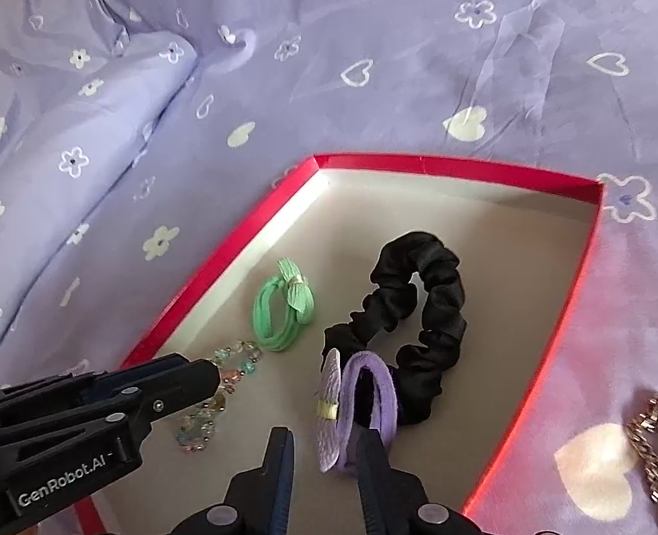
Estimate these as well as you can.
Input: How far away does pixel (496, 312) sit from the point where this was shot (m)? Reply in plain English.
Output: Pixel (496, 312) has a depth from the camera of 0.172 m.
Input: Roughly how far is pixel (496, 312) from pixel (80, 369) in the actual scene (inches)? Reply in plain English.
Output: The distance of pixel (496, 312) from pixel (80, 369) is about 12.8 in.
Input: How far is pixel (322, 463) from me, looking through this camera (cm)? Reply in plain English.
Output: The range from the camera to pixel (322, 463) is 14.2 cm.
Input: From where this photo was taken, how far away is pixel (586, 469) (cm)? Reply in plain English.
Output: Pixel (586, 469) sits 10.7 cm from the camera.
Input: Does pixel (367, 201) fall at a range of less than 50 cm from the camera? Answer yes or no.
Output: yes
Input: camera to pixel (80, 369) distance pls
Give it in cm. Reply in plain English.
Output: The distance between the lens and pixel (80, 369) is 29.1 cm.
